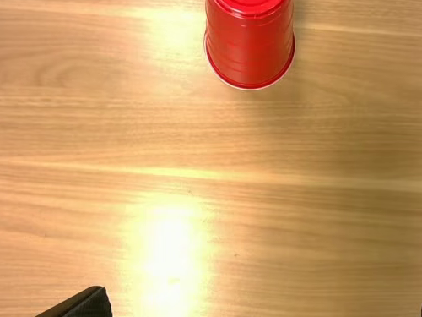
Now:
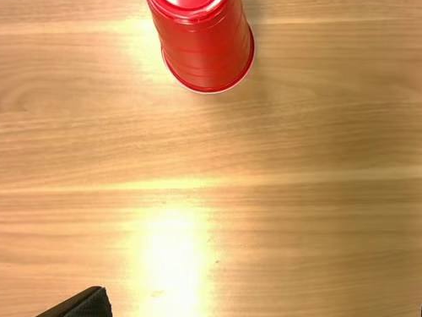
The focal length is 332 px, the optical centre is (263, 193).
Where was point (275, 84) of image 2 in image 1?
[311, 87]
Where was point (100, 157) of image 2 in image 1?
[132, 140]
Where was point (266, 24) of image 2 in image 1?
[308, 28]
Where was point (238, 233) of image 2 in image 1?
[259, 229]
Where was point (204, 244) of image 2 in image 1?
[225, 237]
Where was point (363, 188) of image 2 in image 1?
[386, 198]
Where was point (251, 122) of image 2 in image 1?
[284, 122]
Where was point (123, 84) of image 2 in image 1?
[163, 72]
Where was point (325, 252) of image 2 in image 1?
[342, 257]
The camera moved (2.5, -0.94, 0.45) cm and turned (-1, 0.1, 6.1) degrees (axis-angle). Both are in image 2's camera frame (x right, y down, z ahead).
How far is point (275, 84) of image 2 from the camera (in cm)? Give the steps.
Same point in image 1: (311, 87)
Lens distortion: small
With the camera's turn undone = (311, 87) rotated by (1, -0.1, -6.1) degrees = (299, 76)
Parallax in x = 299 - 275 = 24 px
Pixels from centre = 299 - 263 = 36 px
Depth = (focal length × move right - pixels from centre × move ahead) / parallax = (332 × 2.5 - 36 × 0.45) / 24 = (830 - 16.2) / 24 = 813.8 / 24 = 33.9 cm
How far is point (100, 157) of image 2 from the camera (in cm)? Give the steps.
Same point in image 1: (132, 140)
Lens distortion: small
With the camera's turn undone = (132, 140) rotated by (1, -0.1, -6.1) degrees = (126, 148)
Parallax in x = 126 - 100 = 26 px
Pixels from centre = 126 - 263 = -137 px
Depth = (focal length × move right - pixels from centre × move ahead) / parallax = (332 × 2.5 - (-137) × 0.45) / 26 = (830 - (-61.65)) / 26 = 891.65 / 26 = 34.3 cm
